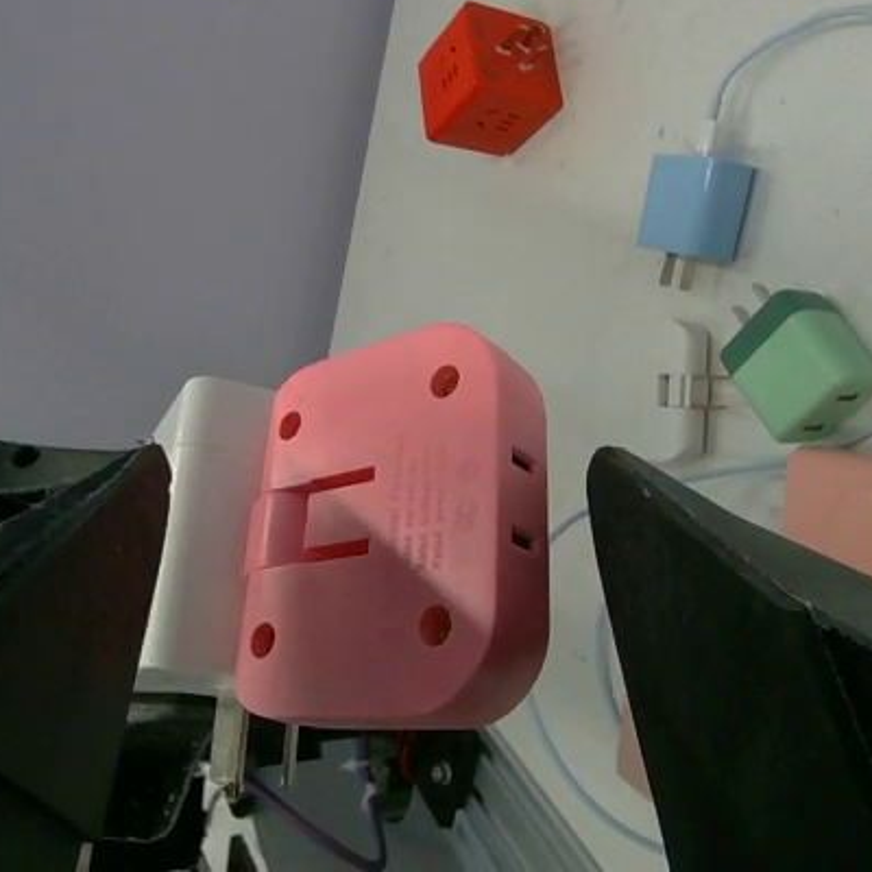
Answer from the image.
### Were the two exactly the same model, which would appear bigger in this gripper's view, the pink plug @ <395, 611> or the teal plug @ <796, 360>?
The pink plug

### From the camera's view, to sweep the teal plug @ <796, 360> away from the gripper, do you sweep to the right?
Yes

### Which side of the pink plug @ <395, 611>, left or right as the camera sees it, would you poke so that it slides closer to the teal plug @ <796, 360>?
Left

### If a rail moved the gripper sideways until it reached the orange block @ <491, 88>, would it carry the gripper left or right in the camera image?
Right

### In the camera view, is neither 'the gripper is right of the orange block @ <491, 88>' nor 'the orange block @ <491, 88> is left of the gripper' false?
No

